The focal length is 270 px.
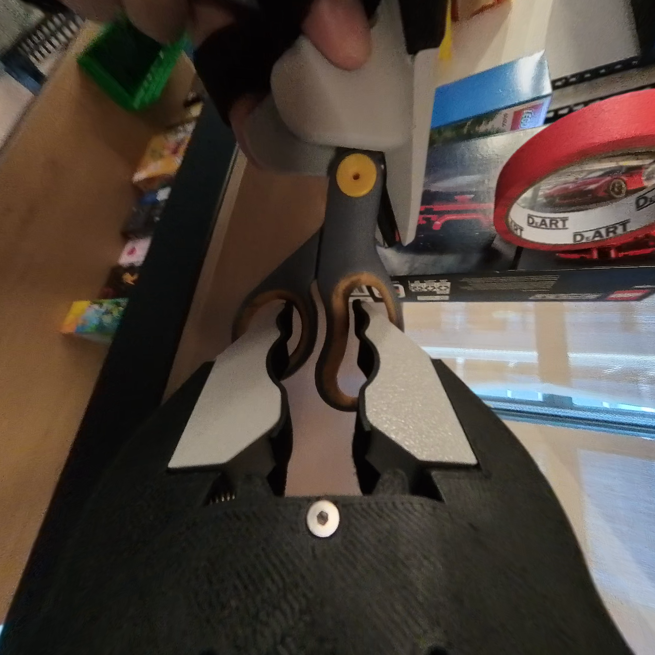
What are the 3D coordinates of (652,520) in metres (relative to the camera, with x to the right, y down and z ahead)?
(0.538, 0.319, 0.455)

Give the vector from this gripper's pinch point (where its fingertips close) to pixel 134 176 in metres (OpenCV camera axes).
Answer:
(-0.414, -0.312, 0.439)

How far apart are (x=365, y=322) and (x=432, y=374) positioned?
0.04 m

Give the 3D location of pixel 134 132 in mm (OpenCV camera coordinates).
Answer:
(-423, -428, 602)

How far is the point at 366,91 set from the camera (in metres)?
0.09

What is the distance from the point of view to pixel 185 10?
3.44 inches

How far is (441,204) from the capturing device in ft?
0.80

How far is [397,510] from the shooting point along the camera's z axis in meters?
0.05

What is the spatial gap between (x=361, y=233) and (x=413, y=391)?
70 mm

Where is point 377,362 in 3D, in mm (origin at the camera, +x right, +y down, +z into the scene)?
(17, 12, 93)

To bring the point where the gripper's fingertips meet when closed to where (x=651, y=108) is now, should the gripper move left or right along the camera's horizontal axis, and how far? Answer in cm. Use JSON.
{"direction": "right", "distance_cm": 14.4}

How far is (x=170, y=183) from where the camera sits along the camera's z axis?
0.57 m

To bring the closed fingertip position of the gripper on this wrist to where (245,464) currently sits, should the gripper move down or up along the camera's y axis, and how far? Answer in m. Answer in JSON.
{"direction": "down", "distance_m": 0.046}

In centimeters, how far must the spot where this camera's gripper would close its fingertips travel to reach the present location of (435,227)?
15.0

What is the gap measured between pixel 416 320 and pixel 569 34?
3.189ft

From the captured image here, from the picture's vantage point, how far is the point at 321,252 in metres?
0.12

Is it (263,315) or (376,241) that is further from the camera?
(376,241)

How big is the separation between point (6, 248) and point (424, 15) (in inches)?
25.04

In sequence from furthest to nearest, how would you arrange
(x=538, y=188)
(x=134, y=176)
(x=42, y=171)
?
(x=134, y=176) → (x=42, y=171) → (x=538, y=188)

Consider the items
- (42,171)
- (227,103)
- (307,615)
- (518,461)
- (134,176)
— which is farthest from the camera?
(134,176)

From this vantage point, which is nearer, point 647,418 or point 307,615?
point 307,615

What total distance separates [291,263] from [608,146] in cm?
15.5

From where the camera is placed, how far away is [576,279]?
0.21m

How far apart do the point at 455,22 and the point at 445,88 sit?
1.05m

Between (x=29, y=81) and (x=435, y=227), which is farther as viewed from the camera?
(x=29, y=81)

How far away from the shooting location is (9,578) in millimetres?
436

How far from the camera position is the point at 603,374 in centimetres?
53.8
